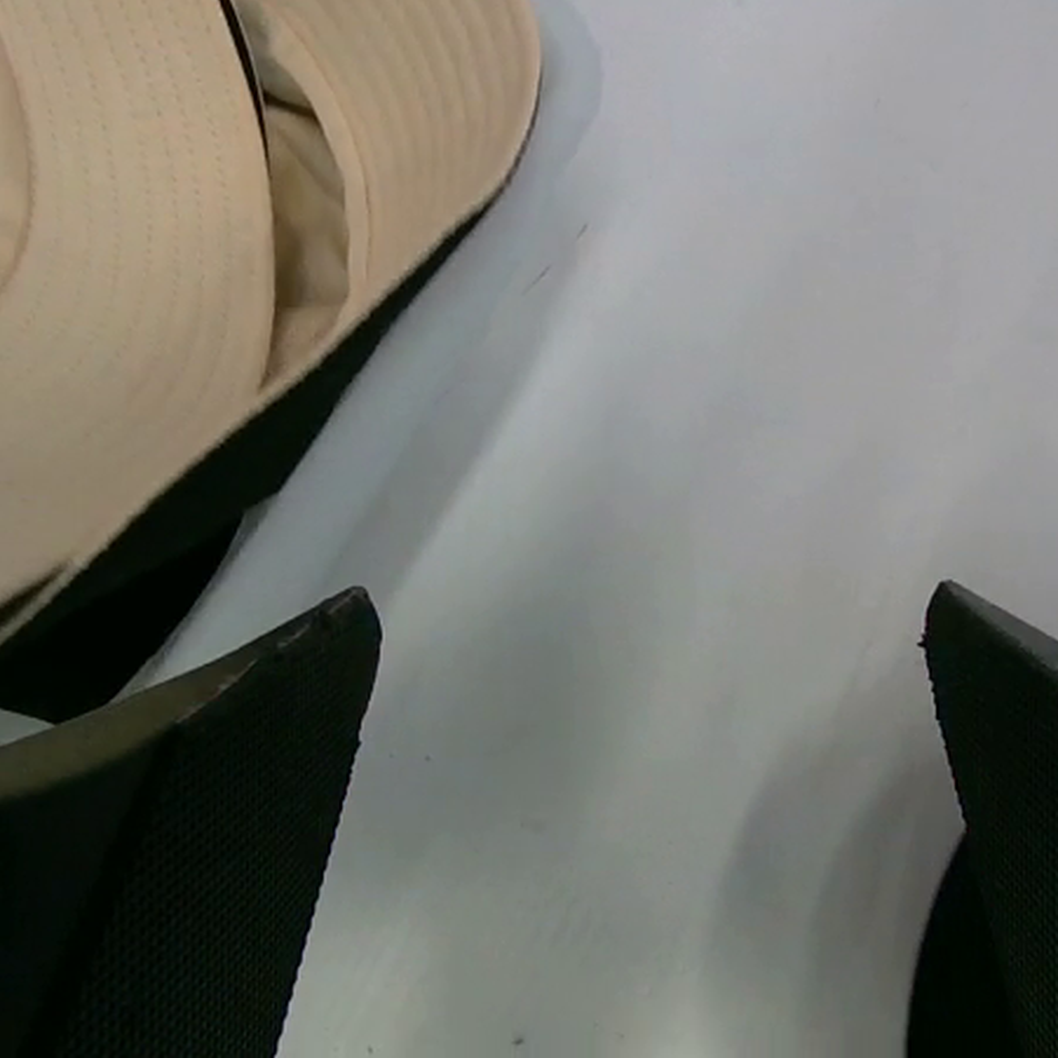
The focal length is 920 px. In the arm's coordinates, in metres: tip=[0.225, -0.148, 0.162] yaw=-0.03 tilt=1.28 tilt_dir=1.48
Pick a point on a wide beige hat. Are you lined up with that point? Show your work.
Wide beige hat: at (64, 235)
Spot straight below the gripper: (559, 746)
Offset right in the picture ≈ -0.144 m
Offset up in the picture ≈ 0.119 m
Picture right, in the arm's axes = (cos(yaw), sin(yaw)) = (cos(-0.03), sin(-0.03)) = (1.000, -0.030)
Picture up, in the arm's axes = (-sin(yaw), cos(yaw)) = (0.030, 1.000)
Move = offset right × picture right + offset up × picture up = -0.144 × (1.000, -0.030) + 0.119 × (0.030, 1.000) = (-0.140, 0.123) m
Goal = tip + move = (0.225, -0.148) + (-0.140, 0.123) = (0.085, -0.025) m
Distance to move = √((-0.140)² + 0.123²) = 0.186 m
Lined up (within 0.02 m)? 0.186 ≥ 0.02, so no
